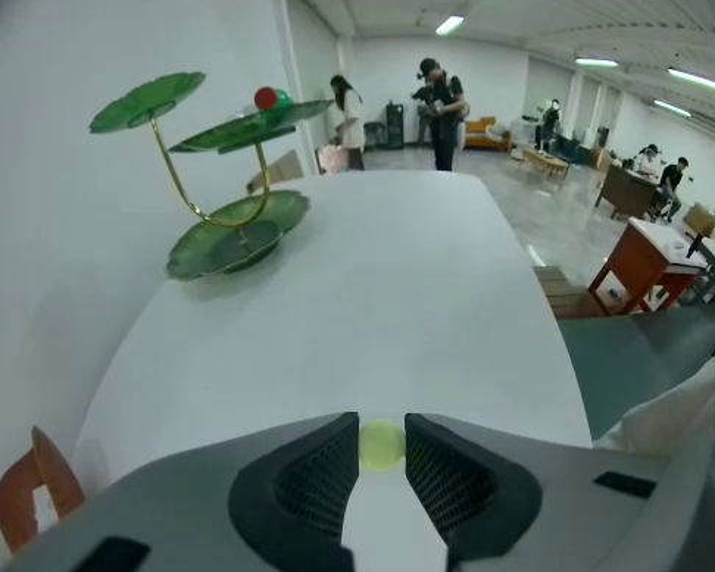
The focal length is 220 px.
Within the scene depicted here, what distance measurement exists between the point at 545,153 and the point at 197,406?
5.21 meters

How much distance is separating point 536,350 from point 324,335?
8.39 inches

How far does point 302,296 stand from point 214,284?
16.3 cm

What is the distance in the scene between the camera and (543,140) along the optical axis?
345.2 cm

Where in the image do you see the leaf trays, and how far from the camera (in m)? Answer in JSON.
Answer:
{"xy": [236, 236], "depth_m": 0.374}

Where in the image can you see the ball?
(380, 444)

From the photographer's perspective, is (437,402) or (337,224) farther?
(337,224)

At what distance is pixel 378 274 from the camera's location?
10.79 inches

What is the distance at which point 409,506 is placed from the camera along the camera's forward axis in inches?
4.25

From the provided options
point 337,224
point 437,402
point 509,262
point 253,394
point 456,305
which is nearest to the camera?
point 437,402

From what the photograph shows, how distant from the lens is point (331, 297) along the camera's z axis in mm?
257

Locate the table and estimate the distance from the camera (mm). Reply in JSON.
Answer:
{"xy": [377, 316], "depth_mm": 229}

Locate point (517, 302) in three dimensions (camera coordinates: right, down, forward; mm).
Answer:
(179, 16, 212)

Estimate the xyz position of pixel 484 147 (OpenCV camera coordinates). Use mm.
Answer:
(2997, -3460, 4467)

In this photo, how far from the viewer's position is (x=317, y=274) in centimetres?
29.1

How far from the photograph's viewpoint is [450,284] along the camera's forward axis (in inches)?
9.63

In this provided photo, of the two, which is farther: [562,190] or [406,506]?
[562,190]

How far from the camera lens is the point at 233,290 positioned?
0.30 metres

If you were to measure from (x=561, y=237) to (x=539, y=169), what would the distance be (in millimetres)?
2240

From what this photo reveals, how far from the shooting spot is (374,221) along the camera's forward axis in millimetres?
366
